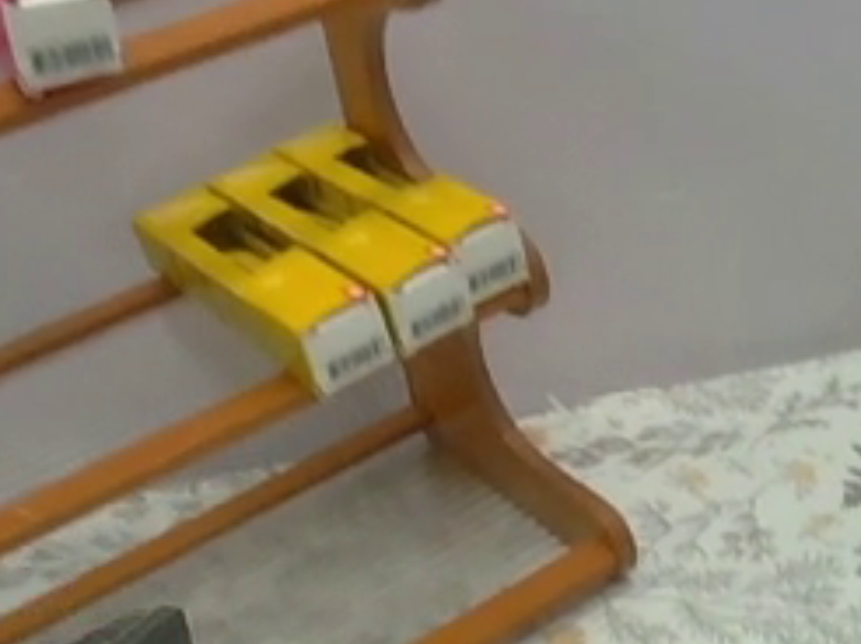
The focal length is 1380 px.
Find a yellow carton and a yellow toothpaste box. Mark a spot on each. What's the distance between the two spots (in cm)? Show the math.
Yellow carton: pixel (288, 299), depth ≈ 54.8 cm
Yellow toothpaste box: pixel (390, 257), depth ≈ 56.2 cm
Gap across the image ≈ 4.3 cm
Depth gap = 56.2 − 54.8 = 1.4 cm
Straight-line distance = √(gap across the image² + depth gap²) = √(4.3² + 1.4²) = 4.5 cm
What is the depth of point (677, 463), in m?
0.747
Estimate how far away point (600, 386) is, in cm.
81.6
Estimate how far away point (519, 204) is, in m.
0.740
